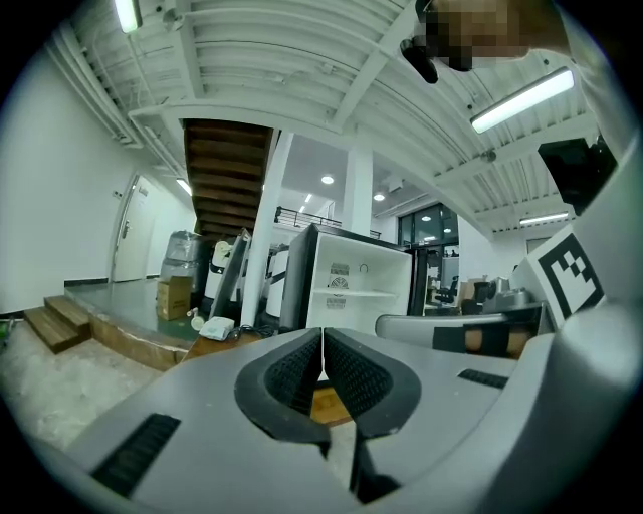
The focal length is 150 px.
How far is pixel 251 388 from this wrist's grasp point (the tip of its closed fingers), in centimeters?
7.6

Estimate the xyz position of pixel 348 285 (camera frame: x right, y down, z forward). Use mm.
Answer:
(133, 164, 861)

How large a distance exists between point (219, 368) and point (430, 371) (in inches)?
3.63

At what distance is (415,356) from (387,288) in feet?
2.83

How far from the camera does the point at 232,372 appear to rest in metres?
0.05

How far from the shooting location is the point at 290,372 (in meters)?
0.07

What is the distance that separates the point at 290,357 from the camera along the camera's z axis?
0.07m

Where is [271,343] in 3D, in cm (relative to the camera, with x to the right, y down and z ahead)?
(-3.2, 5.3, 8.2)

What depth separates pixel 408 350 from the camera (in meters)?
0.06

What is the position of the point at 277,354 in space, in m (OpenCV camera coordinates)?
(-0.025, 0.052, 0.070)

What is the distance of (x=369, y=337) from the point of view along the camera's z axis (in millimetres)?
90

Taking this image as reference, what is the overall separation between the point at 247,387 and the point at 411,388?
6.1 cm

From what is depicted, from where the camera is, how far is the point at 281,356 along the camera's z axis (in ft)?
0.23

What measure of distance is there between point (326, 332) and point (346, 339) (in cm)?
1.8

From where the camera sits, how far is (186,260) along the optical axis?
257.1 centimetres

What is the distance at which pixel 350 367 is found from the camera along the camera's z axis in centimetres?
7.7

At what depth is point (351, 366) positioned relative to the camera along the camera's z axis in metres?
0.08

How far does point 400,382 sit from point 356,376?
0.04 m
